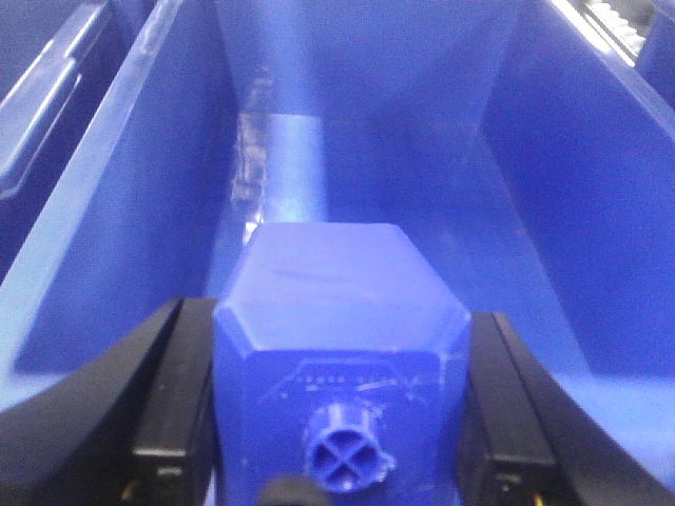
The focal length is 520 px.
- depth reading for the spot at pixel <264, 257>: 0.102 m
- the spot at pixel <320, 178>/the spot at pixel <35, 195> closer to camera: The spot at pixel <35, 195>
- viewer distance to the spot at pixel <201, 85>: 0.462 m
- the spot at pixel <542, 269> distance from lens: 0.434 m
